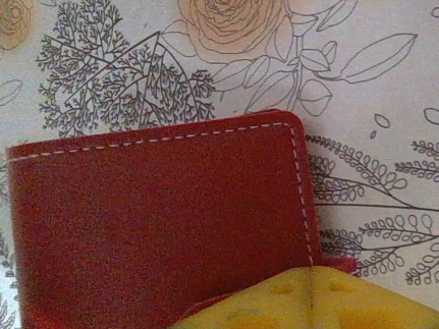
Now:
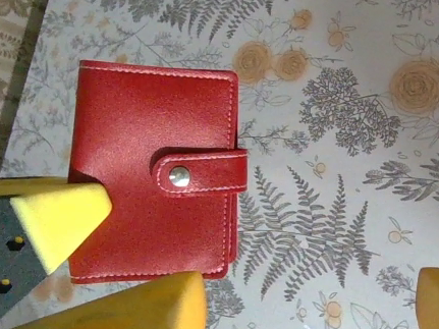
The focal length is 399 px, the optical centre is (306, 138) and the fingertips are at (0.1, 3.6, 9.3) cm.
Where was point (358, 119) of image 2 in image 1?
[135, 96]
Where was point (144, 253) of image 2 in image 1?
out of view
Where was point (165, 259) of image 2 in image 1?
out of view
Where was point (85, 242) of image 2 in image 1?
out of view
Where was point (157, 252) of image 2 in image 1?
out of view
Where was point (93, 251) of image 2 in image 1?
out of view
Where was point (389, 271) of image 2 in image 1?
out of view
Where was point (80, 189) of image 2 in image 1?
out of view
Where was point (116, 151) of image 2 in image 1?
out of view
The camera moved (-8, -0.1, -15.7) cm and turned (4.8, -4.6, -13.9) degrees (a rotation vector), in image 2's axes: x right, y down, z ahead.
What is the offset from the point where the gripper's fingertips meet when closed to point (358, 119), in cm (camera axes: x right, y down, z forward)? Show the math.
In image 1: (135, 96)
Lens distortion: small
With the camera's turn undone = (135, 96) rotated by (-4.8, 4.6, 13.9) degrees = (183, 96)
Disparity in x = 183 - 358 = -175 px
Pixels from centre = 183 - 306 = -123 px
Depth = (focal length * move right - pixels from centre * move ahead) / disparity = (399 * (-8) - (-123) * (-15.7)) / (-175) = (-3192 - 1931.1) / (-175) = -5123.1 / (-175) = 29.3 cm
Right of the camera = (x - centre x) * depth / focal length = (358 - 306) * 29.3 / 399 = 3.8 cm
Down from the camera = (y - centre y) * depth / focal length = (119 - 138) * 29.3 / 399 = -1.4 cm
From the fingertips = (right, down, depth) - fingertips = (3.8, -1.4, 29.3) - (0.1, 3.6, 9.3) = (3.7, -5.0, 20.0) cm
Would closing now pinch that exact spot? no
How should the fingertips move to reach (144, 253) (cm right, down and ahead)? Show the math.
In image 1: out of view, so can't triangulate
Estimated depth ~ 19.1 cm
Right of the camera = (x - centre x) * depth / focal length = (144 - 306) * 19.1 / 399 = -7.8 cm
Down from the camera = (y - centre y) * depth / focal length = (253 - 138) * 19.1 / 399 = 5.5 cm
From the fingertips = (right, down, depth) - fingertips = (-7.8, 5.5, 19.1) - (0.1, 3.6, 9.3) = (-7.9, 1.9, 9.8) cm
Would closing now pinch that exact spot? no
